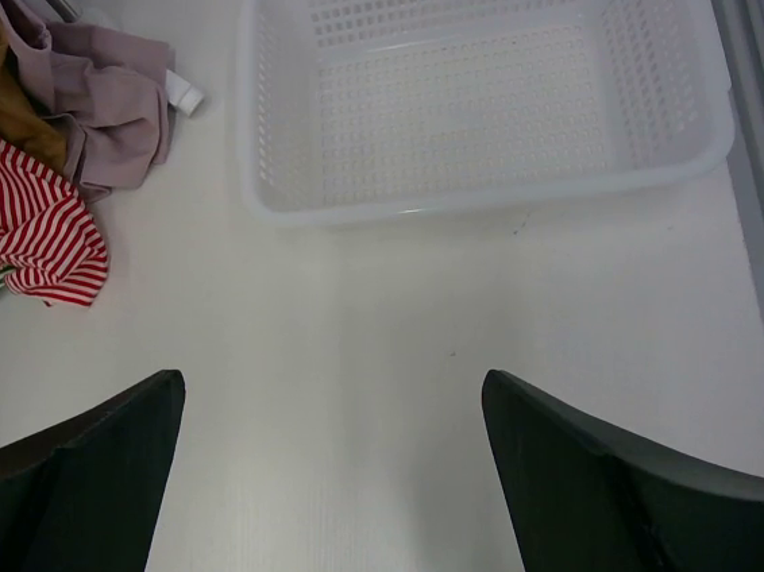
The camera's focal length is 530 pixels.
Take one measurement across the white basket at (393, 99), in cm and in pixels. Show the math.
True size ≈ 35.5 cm
Edge pixels: (239, 104), (729, 104)
Size in pixels = 729 − 239 = 490 px
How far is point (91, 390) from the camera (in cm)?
51.0
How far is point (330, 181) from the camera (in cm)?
50.8
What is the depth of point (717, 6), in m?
0.490
